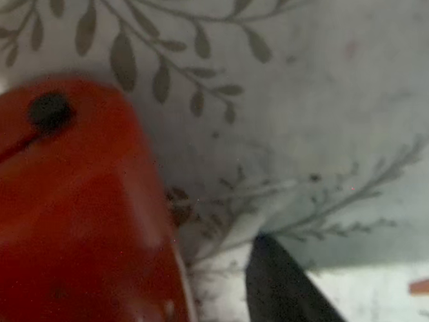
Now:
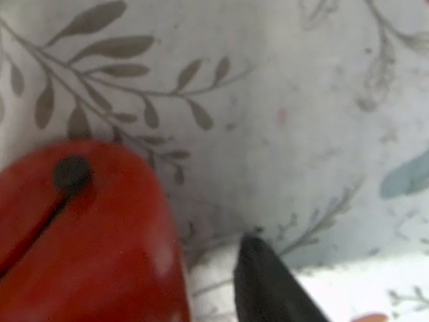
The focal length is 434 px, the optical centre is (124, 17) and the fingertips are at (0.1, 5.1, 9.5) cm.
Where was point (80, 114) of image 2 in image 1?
[124, 40]
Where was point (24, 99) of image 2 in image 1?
[64, 21]
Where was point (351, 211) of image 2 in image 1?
[422, 162]
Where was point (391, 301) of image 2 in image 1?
out of view
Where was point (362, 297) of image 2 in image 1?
[425, 258]
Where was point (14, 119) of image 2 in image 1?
[53, 43]
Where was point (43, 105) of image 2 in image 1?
[84, 29]
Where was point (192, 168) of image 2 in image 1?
[244, 106]
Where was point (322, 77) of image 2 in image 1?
[402, 4]
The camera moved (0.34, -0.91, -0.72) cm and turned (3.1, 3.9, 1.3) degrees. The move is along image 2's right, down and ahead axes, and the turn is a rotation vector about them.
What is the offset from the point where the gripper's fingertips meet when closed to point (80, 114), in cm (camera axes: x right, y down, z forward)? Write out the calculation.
Match in image 1: (124, 40)
Lens distortion: small, but non-square pixels can throw off triangulation
Estimated depth ≈ 8.1 cm
Right of the camera = (x − centre x) × depth ÷ focal length = (80 − 124) × 8.1 ÷ 434 = -0.8 cm
Down from the camera = (y − centre y) × depth ÷ focal length = (114 − 17) × 8.1 ÷ 434 = 1.8 cm
From the fingertips = (right, down, depth) − fingertips = (-0.8, 1.8, 8.1) − (0.1, 5.1, 9.5) = (-0.9, -3.3, -1.4) cm
Would closing now pinch that exact spot? no
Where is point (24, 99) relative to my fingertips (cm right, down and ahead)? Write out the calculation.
Match in image 1: (64, 21)
Lens distortion: small, but non-square pixels can throw off triangulation
Estimated depth ≈ 8.0 cm
Right of the camera = (x − centre x) × depth ÷ focal length = (24 − 124) × 8.0 ÷ 434 = -1.8 cm
Down from the camera = (y − centre y) × depth ÷ focal length = (99 − 17) × 8.0 ÷ 434 = 1.5 cm
From the fingertips = (right, down, depth) − fingertips = (-1.8, 1.5, 8.0) − (0.1, 5.1, 9.5) = (-1.9, -3.6, -1.5) cm
Would closing now pinch that exact spot? no
